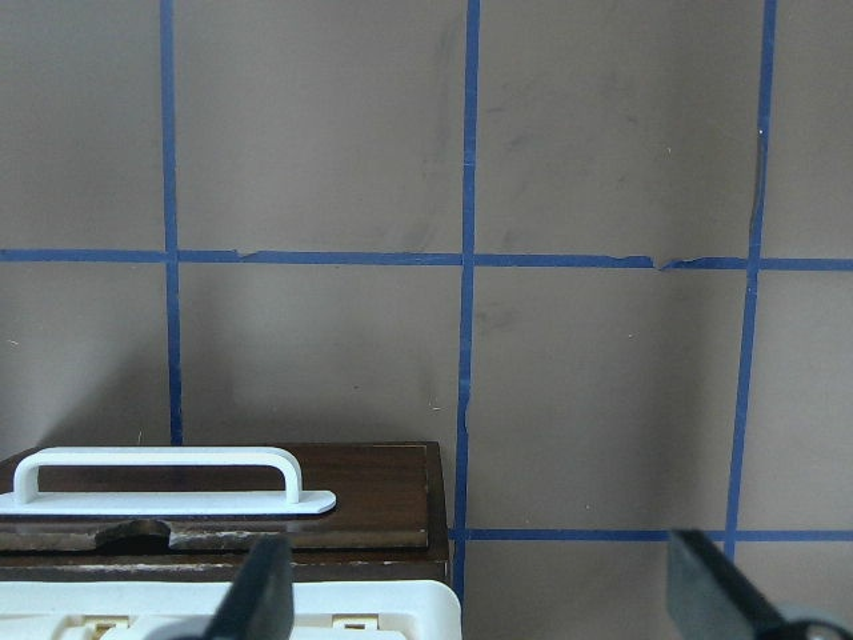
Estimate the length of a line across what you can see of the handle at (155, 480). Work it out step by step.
Real size ≈ 16.9 cm
Edge pixels: (13, 480), (300, 480)
Size in pixels = 300 − 13 = 287 px
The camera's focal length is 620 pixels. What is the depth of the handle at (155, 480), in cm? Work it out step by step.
Depth = focal length × real size / size in pixels = 620 × 16.9 / 287 = 36.5 cm
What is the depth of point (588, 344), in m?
0.522
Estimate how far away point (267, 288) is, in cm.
51.4
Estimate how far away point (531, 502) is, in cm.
53.8
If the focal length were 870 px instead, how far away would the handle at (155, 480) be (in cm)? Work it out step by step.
Depth = focal length × real size / size in pixels = 870 × 16.9 / 287 = 51.2 cm
